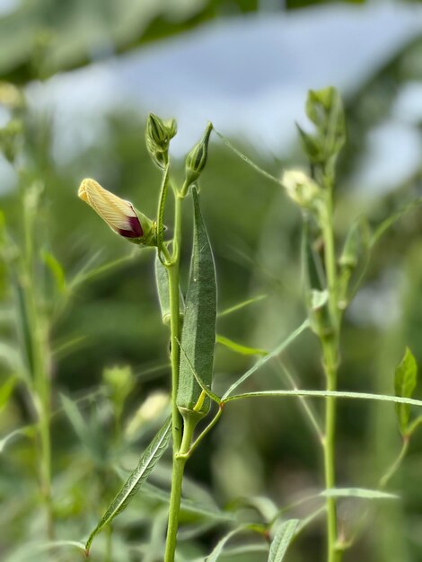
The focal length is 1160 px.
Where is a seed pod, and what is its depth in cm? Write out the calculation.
Pixel: (198, 322)
Endpoints: (193, 414), (197, 191)
Size in the image = √((197 - 193)² + (414 - 191)²) = 223 px
Physical size ≈ 12.8 cm
Distance = focal length × physical size / size in the image = 1160 × 12.8 / 223 = 66.6 cm
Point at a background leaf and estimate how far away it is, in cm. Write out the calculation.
Pixel: (405, 387)
Endpoints: (402, 434), (408, 347)
Size in the image = √((408 - 402)² + (434 - 347)²) = 87 px
Physical size ≈ 5.7 cm
Distance = focal length × physical size / size in the image = 1160 × 5.7 / 87 = 76.0 cm
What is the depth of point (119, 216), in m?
0.661
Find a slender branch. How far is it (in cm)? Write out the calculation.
Pixel: (303, 403)
Endpoints: (278, 357), (322, 441)
Size in the image = √((322 - 278)² + (441 - 357)²) = 95 px
Physical size ≈ 6.5 cm
Distance = focal length × physical size / size in the image = 1160 × 6.5 / 95 = 79.4 cm
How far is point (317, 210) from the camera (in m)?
0.881
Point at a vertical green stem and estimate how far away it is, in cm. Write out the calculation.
Pixel: (175, 383)
Endpoints: (172, 561), (175, 189)
Size in the image = √((175 - 172)² + (561 - 189)²) = 372 px
Physical size ≈ 20.9 cm
Distance = focal length × physical size / size in the image = 1160 × 20.9 / 372 = 65.2 cm
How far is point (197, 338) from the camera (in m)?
0.669
